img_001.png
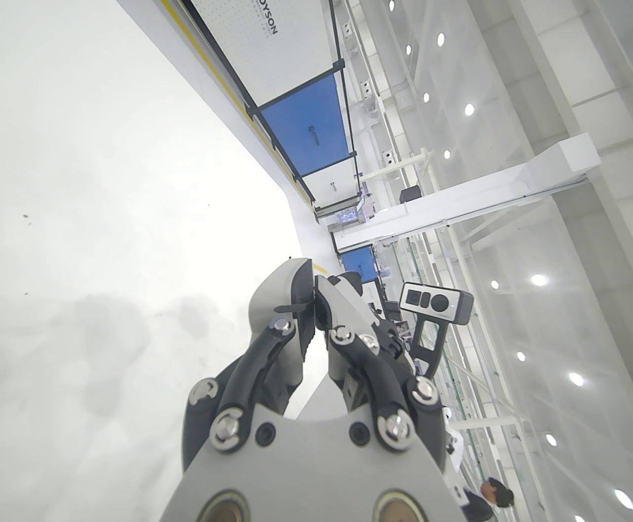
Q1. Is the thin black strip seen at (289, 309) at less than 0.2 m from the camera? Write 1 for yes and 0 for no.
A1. 1

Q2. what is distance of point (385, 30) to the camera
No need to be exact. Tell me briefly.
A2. 4.1 m.

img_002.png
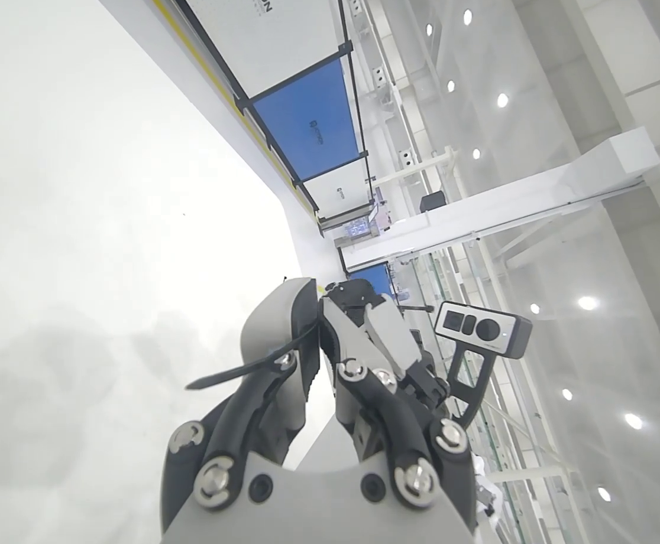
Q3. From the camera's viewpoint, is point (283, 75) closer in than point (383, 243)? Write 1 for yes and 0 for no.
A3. 1

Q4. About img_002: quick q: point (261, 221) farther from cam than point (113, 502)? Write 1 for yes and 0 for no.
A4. 1

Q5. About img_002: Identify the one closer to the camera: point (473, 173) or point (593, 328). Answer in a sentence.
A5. Pretty sure it's point (593, 328).

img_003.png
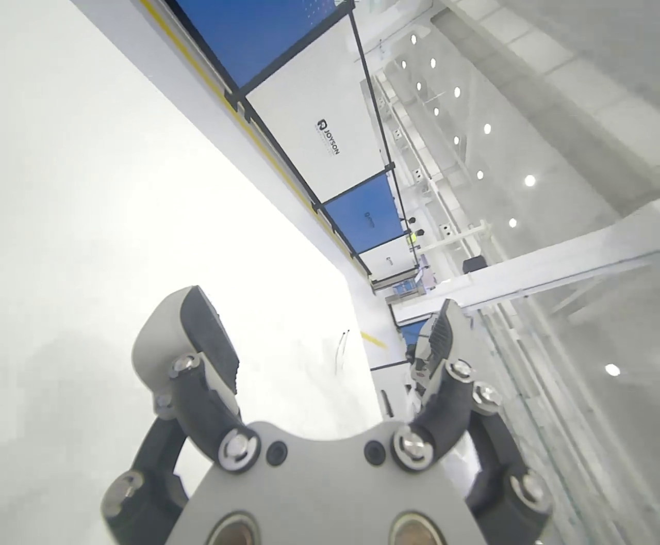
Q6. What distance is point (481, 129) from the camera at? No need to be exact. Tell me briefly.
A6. 3.9 m from the camera.

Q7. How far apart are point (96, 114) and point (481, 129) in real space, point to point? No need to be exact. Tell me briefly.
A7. About 5.2 m.

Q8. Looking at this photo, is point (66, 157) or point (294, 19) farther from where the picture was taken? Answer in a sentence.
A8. My answer is point (294, 19).

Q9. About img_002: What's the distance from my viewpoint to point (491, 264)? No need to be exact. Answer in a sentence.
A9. The depth is 4.2 m.

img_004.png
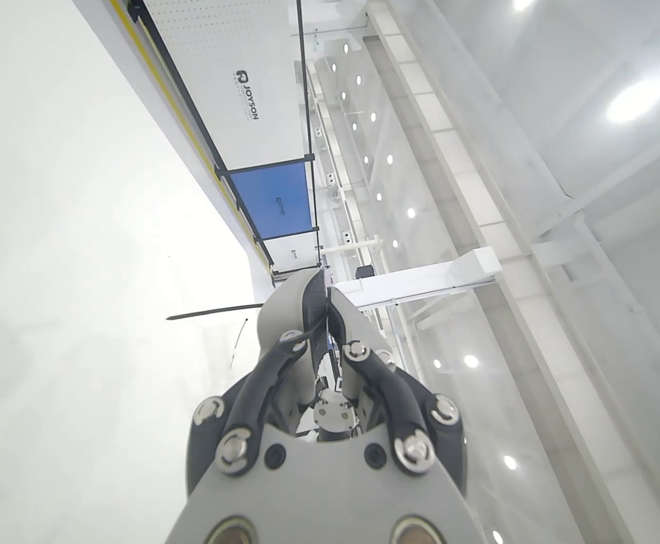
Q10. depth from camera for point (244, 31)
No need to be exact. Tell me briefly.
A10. Roughly 1.2 m.

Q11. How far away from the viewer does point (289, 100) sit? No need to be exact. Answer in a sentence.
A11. The depth is 1.4 m.

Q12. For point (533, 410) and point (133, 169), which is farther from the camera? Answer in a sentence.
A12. My answer is point (533, 410).

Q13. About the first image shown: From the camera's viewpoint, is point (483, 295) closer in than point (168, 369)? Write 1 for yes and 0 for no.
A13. 0

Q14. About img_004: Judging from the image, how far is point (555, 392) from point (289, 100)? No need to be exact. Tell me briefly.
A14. Around 3.6 m.

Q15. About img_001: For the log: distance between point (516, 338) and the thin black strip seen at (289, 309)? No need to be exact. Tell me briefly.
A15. About 4.8 m apart.

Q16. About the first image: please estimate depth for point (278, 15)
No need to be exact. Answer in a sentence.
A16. Its depth is about 1.2 m.

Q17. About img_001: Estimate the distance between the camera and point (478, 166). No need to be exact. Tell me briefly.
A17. Roughly 3.3 m.

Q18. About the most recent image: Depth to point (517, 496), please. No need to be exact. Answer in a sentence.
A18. Its depth is about 3.0 m.

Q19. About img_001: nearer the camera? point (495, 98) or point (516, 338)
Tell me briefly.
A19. Point (495, 98), it seems.

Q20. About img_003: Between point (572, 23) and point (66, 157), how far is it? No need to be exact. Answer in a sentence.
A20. That's roughly 4.6 m.

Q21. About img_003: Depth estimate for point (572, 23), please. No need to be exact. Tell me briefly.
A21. Around 2.5 m.

